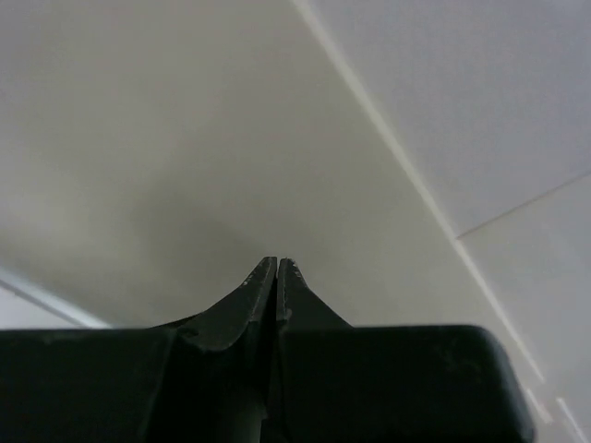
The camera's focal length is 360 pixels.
What's the distance from my viewpoint to the surface at (x=379, y=257)? Round it. Tell me briefly. The depth is 54 centimetres.
The surface at (x=184, y=21) is it farther from camera than the surface at (x=474, y=234)? no
As seen in the photo, which lies farther from the camera: the surface at (x=500, y=265) or the surface at (x=220, y=116)? Tell me briefly. It would be the surface at (x=500, y=265).
distance from camera to the surface at (x=162, y=122)? Round it. Tell me briefly. I'd say 40 centimetres.
